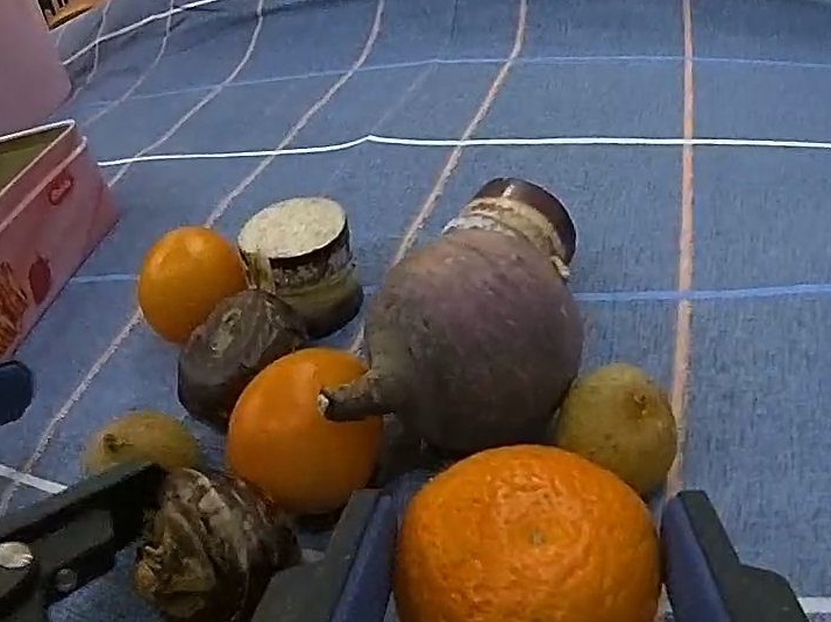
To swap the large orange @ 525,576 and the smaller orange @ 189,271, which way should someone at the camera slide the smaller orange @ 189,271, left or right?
right

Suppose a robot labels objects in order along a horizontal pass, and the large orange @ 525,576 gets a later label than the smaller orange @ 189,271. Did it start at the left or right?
left

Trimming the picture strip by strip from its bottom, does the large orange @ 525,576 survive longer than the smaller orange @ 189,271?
no

